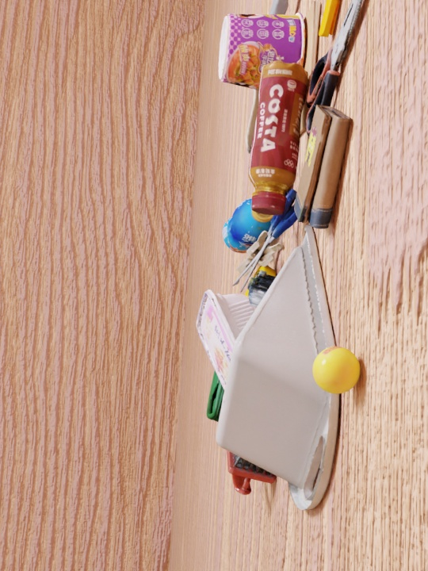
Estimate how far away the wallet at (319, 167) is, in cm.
75.4
